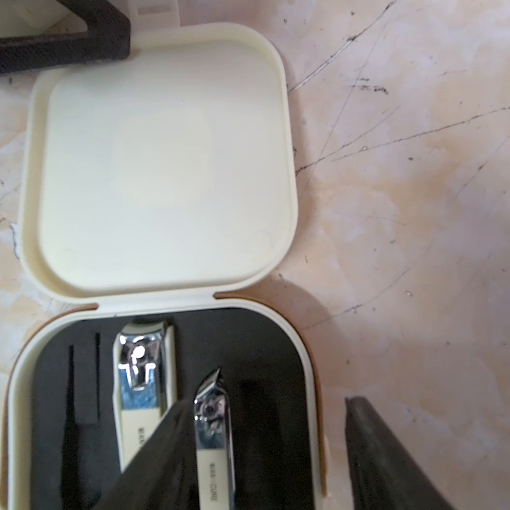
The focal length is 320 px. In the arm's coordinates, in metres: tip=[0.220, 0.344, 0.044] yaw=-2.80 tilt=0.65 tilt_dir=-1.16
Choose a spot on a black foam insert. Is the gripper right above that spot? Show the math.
Black foam insert: at (232, 338)
Going straight down, the gripper lands at: (267, 404)
Gap right in the picture ≈ -0.013 m
Gap up in the picture ≈ 0.023 m
Picture right, in the arm's axes = (cos(yaw), sin(yaw)) = (cos(-2.80), sin(-2.80)) = (-0.942, -0.335)
Picture up, in the arm's axes = (-sin(yaw), cos(yaw)) = (0.335, -0.942)
Move = gap right · picture right + gap up · picture up = -0.013 · (-0.942, -0.335) + 0.023 · (0.335, -0.942) = (0.020, -0.017) m
Goal = tip + move = (0.220, 0.344) + (0.020, -0.017) = (0.240, 0.327) m
Length of the move = √(0.020² + (-0.017)²) = 0.026 m
Lined up (within 0.02 m)? 0.026 ≥ 0.02, so no
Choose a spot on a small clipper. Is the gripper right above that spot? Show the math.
Small clipper: at (212, 404)
Going straight down, the gripper lands at: (267, 404)
Gap right in the picture ≈ -0.020 m
Gap up in the picture ≈ 0.002 m
Picture right, in the arm's axes = (cos(yaw), sin(yaw)) = (cos(-2.80), sin(-2.80)) = (-0.942, -0.335)
Picture up, in the arm's axes = (-sin(yaw), cos(yaw)) = (0.335, -0.942)
Move = gap right · picture right + gap up · picture up = -0.020 · (-0.942, -0.335) + 0.002 · (0.335, -0.942) = (0.020, 0.005) m
Goal = tip + move = (0.220, 0.344) + (0.020, 0.005) = (0.240, 0.349) m
Length of the move = √(0.020² + 0.005²) = 0.021 m
Lined up (within 0.02 m)? 0.021 ≥ 0.02, so no
